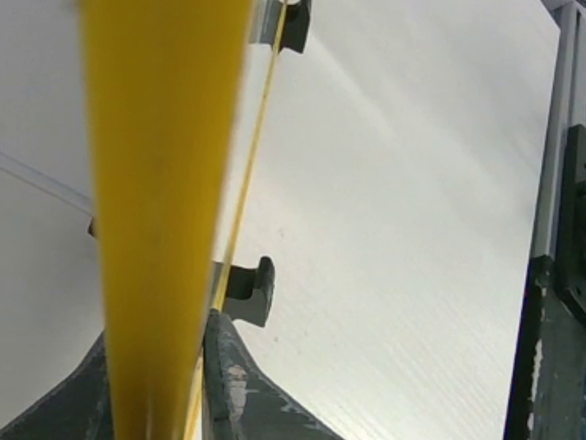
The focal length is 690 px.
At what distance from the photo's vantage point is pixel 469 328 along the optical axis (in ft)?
1.30

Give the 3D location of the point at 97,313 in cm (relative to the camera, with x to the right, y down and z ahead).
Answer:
(-6.6, 3.2, 22.5)

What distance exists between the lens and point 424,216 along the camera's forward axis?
1.306 ft

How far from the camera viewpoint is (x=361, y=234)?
0.35 m

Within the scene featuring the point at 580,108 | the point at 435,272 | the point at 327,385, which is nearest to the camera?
the point at 327,385

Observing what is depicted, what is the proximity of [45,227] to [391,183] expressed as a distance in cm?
21.2

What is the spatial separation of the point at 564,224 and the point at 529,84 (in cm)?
12.9

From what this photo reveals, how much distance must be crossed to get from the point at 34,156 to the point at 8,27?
0.05 meters

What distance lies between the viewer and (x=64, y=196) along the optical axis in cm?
21.8

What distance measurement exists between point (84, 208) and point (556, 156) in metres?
0.42

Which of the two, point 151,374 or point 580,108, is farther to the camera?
point 580,108

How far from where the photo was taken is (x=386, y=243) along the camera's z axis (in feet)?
1.19

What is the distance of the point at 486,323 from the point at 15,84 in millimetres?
294

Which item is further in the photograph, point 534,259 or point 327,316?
point 534,259

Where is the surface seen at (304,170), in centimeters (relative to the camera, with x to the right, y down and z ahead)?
(0.4, -2.3, 33.2)

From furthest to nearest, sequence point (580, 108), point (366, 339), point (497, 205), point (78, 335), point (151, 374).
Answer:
point (580, 108) → point (497, 205) → point (366, 339) → point (78, 335) → point (151, 374)

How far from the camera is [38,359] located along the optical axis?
20.5 centimetres

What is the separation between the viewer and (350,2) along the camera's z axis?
41.4cm

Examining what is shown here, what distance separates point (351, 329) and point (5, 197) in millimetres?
171

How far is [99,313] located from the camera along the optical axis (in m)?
0.23

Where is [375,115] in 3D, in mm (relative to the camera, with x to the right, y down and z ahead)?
(44, -58, 394)

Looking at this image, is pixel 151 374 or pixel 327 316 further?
pixel 327 316

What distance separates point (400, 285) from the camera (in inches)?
14.18
